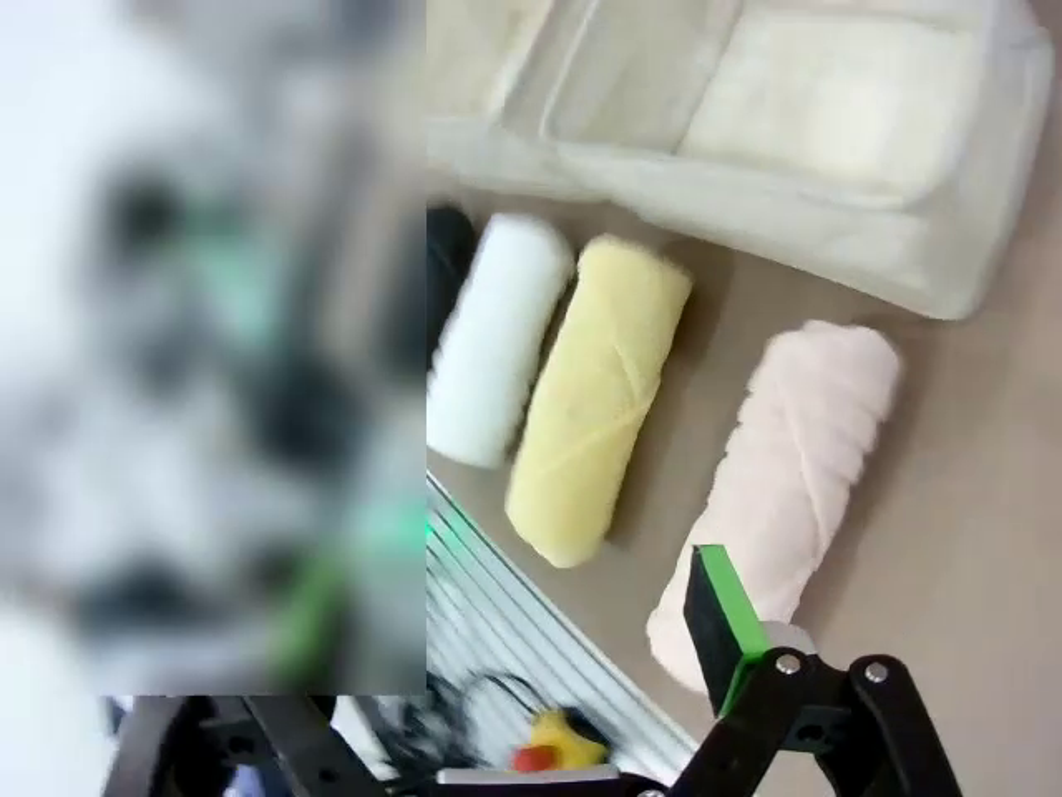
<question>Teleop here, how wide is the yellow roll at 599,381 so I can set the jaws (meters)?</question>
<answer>0.078 meters.</answer>
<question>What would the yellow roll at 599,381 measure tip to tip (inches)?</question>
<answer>8.6 inches.</answer>
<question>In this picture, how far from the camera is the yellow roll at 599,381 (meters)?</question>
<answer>0.399 meters.</answer>
